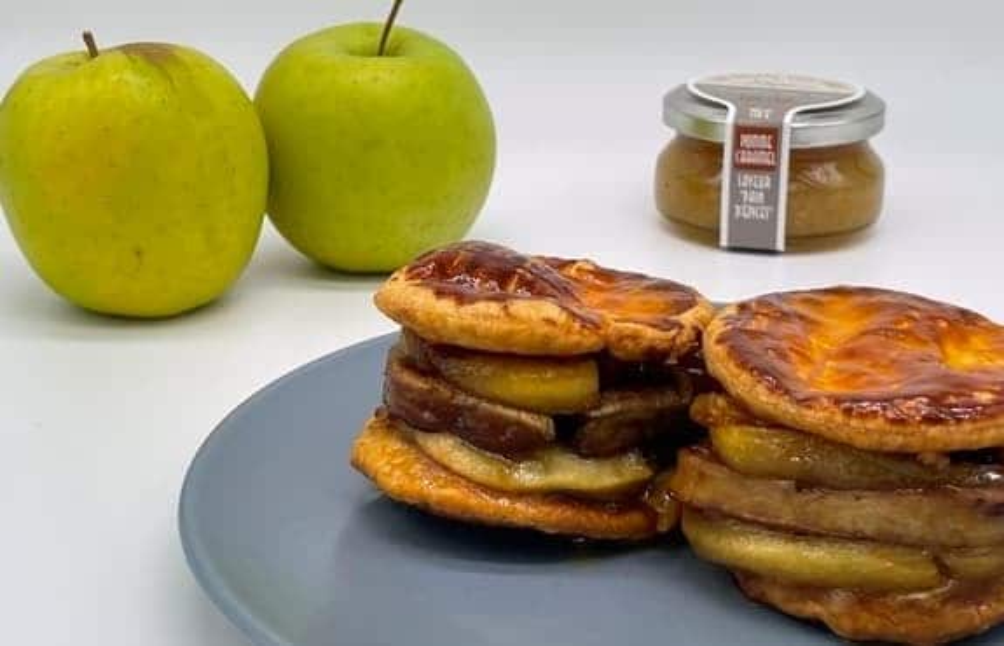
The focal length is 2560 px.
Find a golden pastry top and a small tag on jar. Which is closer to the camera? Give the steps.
Golden pastry top: pixel (540, 304), depth ~ 57.0 cm
Small tag on jar: pixel (762, 149), depth ~ 80.7 cm
Comparison: 57.0 < 80.7
Answer: golden pastry top
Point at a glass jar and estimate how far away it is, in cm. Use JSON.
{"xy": [811, 168], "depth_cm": 81.5}
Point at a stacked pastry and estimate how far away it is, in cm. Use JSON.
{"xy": [531, 390], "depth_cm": 57.2}
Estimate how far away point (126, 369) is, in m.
0.72
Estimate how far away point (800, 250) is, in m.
0.83
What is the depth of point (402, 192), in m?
0.78
